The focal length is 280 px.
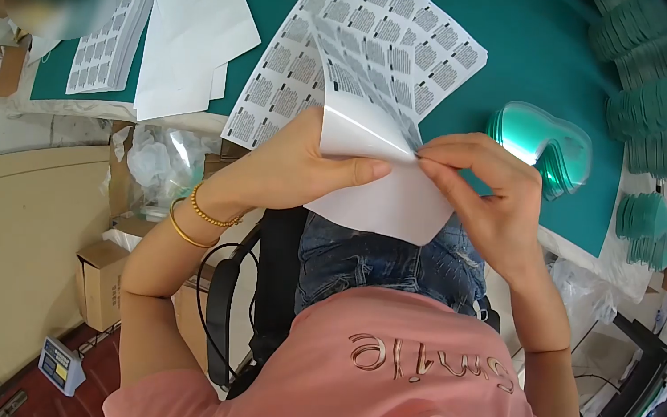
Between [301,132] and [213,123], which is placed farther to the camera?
[213,123]

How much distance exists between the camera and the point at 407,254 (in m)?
0.362

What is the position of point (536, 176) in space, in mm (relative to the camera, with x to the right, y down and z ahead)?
(133, -24, 144)

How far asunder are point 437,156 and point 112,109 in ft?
1.467

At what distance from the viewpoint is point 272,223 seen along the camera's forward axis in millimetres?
576

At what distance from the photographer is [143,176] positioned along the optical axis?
695 millimetres

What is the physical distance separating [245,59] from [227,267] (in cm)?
34.5

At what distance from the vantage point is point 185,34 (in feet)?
0.904

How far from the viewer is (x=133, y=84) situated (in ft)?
0.957

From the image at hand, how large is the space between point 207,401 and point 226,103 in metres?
0.308

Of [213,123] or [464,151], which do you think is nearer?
[464,151]

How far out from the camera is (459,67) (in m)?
0.252

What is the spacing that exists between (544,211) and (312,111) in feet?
1.091

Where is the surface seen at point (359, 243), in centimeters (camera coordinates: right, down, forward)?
(4.1, 5.6, 44.1)

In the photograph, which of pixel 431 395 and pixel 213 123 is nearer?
pixel 431 395

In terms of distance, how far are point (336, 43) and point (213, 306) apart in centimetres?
44.7

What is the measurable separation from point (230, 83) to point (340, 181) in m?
0.215

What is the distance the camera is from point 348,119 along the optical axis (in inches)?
6.82

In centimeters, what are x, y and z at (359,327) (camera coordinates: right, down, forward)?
(2.1, 9.0, 19.6)

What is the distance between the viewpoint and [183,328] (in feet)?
3.203

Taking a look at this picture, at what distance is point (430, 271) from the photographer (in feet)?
1.214
